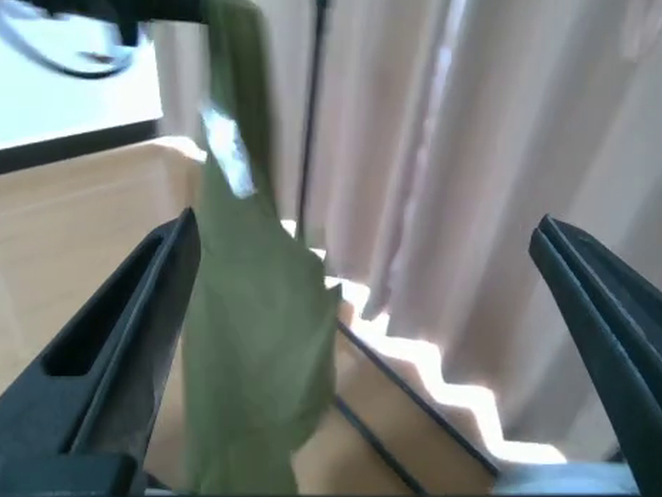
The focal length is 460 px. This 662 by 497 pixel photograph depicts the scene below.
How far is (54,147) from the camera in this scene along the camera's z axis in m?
1.861

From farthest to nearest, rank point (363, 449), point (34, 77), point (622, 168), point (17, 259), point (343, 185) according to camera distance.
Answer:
point (34, 77)
point (17, 259)
point (343, 185)
point (363, 449)
point (622, 168)

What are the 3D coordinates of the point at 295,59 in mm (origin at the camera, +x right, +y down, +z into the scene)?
(-91, -493, 1209)

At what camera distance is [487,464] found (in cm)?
100.1

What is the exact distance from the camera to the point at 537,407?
0.951 meters

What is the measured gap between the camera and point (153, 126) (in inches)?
80.12

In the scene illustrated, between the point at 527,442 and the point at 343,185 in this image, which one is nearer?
the point at 527,442

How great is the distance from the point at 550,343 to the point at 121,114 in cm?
186.7

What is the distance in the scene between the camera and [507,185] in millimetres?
818

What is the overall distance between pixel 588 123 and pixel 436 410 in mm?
715

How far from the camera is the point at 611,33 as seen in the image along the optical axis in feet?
2.086

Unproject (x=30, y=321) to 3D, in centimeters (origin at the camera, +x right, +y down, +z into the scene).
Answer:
(-81.2, 19.7, 125.5)

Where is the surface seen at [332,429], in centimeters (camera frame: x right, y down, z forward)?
(0.5, 41.2, 105.5)

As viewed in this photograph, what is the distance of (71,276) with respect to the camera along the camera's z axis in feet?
4.538

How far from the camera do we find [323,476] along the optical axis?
96.9 centimetres

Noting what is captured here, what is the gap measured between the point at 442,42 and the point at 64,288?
1204 mm

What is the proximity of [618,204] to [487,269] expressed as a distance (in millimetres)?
281

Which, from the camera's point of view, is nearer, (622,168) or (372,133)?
(622,168)

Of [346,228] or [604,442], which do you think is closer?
[604,442]

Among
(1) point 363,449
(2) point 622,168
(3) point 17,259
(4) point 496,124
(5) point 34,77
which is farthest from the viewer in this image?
(5) point 34,77

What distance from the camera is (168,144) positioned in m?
2.015

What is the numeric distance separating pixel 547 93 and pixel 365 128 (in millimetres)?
456

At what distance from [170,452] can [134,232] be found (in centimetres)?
81.1
